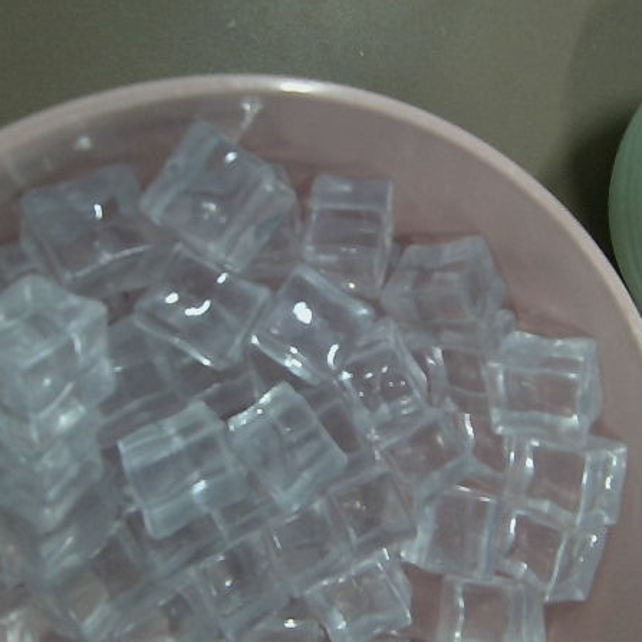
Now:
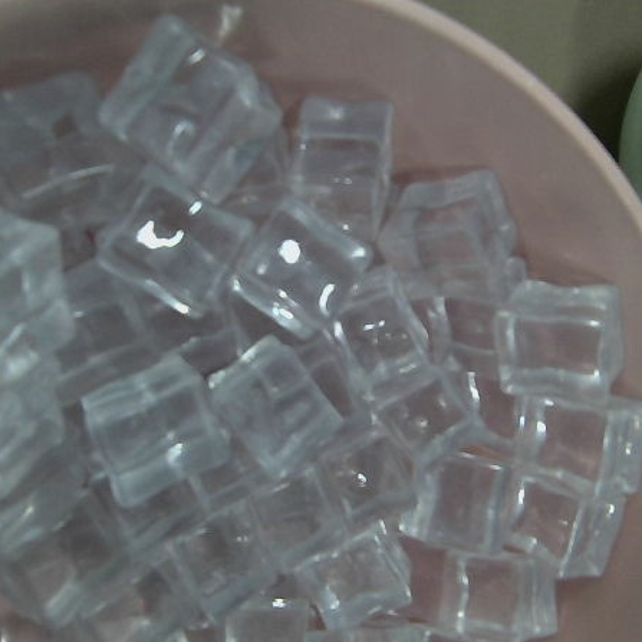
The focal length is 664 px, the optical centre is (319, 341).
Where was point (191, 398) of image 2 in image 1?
[214, 442]
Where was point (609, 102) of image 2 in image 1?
[601, 153]
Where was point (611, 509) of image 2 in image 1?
[593, 538]
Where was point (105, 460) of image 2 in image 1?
[138, 496]
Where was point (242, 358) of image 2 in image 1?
[258, 402]
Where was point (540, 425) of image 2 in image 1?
[529, 461]
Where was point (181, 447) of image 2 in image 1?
[204, 484]
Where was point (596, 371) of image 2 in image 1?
[575, 416]
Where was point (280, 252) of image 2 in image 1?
[294, 312]
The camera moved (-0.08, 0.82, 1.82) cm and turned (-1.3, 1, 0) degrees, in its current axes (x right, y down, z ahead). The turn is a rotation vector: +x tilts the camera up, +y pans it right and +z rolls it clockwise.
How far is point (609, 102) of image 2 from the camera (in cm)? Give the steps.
Match in image 1: (601, 153)
Lens distortion: small
Without the rotation = (601, 153) rotated by (1.3, -1, 0) degrees = (589, 138)
Shift in y = 138 - 102 = 36 px
Pixels from centre = 138 - 341 = -203 px
Depth = (focal length * move down - pixels from centre * move ahead) / shift = (664 * 0.82 - (-203) * 1.82) / 36 = (544.48 - (-369.46)) / 36 = 913.94 / 36 = 25.4 cm
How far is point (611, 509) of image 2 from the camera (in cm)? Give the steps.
Match in image 1: (593, 538)
Lens distortion: small
Without the rotation = (593, 538) rotated by (1.3, -1, 0) degrees = (578, 520)
Shift in x = 578 - 611 = -33 px
Pixels from centre = 578 - 319 = 259 px
Depth = (focal length * move right - pixels from centre * move ahead) / shift = (664 * (-0.08) - 259 * 1.82) / (-33) = (-53.12 - 471.38) / (-33) = -524.5 / (-33) = 15.9 cm
